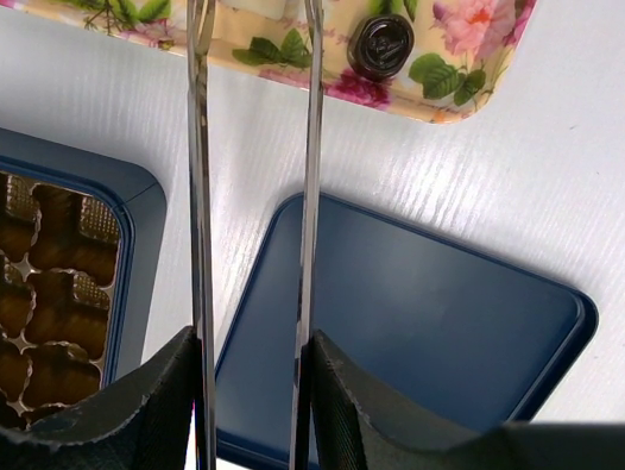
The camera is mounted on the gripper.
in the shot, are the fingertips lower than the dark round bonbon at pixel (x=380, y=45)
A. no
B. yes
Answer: B.
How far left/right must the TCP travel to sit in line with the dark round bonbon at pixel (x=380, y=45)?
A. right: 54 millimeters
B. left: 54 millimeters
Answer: A.
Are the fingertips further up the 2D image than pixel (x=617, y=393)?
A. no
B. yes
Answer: B.
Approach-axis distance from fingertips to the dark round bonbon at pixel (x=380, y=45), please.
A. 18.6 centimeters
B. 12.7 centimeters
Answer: B.
